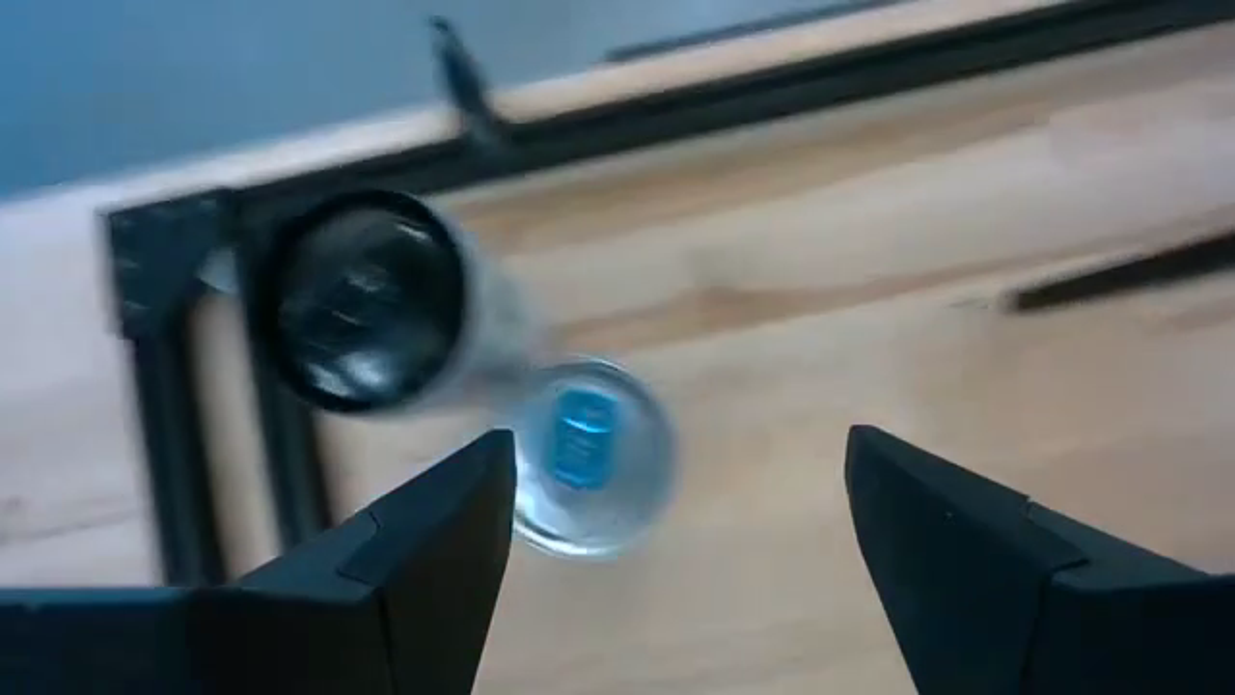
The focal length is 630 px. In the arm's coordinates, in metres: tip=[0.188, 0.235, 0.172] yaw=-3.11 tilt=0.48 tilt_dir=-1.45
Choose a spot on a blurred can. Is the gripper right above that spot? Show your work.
Blurred can: pixel (585, 454)
Spot straight below the gripper: (664, 446)
Offset right in the picture: about -0.024 m
Offset up in the picture: about 0.000 m
Picture right, in the arm's axes = (cos(yaw), sin(yaw)) = (cos(-3.11), sin(-3.11)) = (-1.000, -0.032)
Picture up, in the arm's axes = (-sin(yaw), cos(yaw)) = (0.032, -1.000)
Move = offset right * picture right + offset up * picture up = -0.024 * (-1.000, -0.032) + 0.000 * (0.032, -1.000) = (0.024, 0.001) m
Target = tip + move = (0.188, 0.235) + (0.024, 0.001) = (0.212, 0.236) m
Distance to move = sqrt(0.024^2 + 0.001^2) = 0.024 m
Lined up (within 0.02 m)? 0.024 >= 0.02, so no
